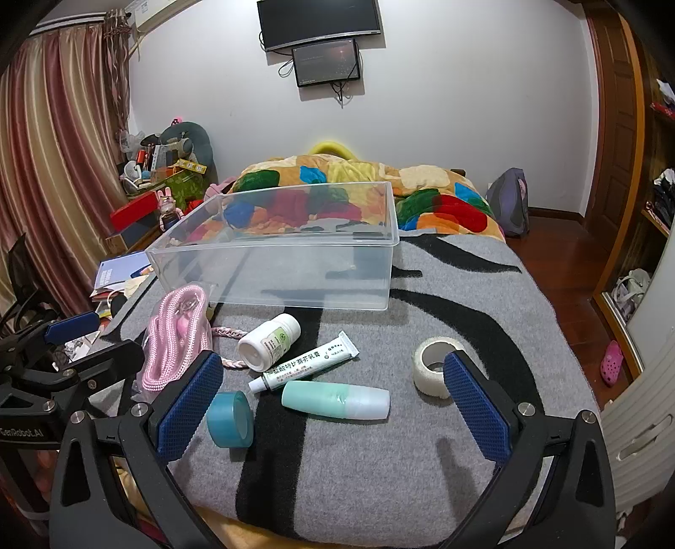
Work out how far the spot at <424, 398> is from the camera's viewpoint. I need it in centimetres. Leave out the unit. 15.7
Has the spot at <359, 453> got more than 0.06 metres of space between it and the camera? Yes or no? Yes
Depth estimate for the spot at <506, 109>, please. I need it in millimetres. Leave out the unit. 1168
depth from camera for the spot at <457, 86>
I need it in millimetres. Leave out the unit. 1170
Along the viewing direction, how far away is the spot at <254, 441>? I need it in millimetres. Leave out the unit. 143
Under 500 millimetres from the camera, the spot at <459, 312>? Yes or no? Yes
